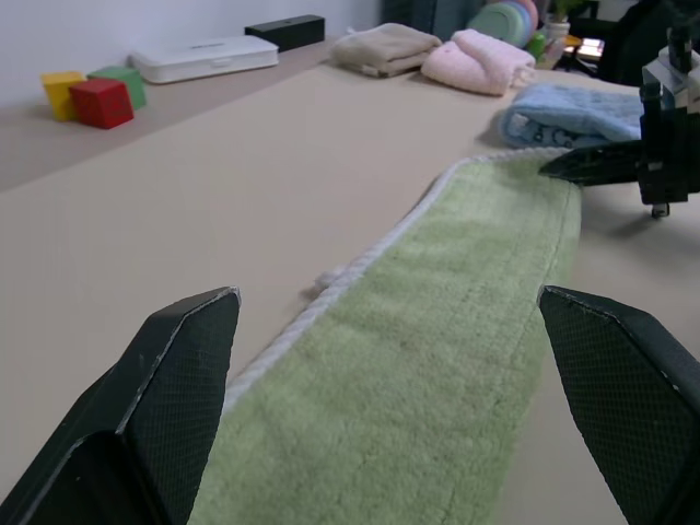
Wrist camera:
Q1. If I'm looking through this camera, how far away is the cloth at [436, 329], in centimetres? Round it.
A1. 23 cm

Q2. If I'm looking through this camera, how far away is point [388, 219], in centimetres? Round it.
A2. 33 cm

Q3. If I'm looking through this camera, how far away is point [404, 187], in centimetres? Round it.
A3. 37 cm

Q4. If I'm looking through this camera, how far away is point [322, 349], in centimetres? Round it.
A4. 22 cm

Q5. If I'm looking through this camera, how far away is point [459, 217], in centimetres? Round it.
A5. 32 cm

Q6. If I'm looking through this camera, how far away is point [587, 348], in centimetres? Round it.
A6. 8 cm

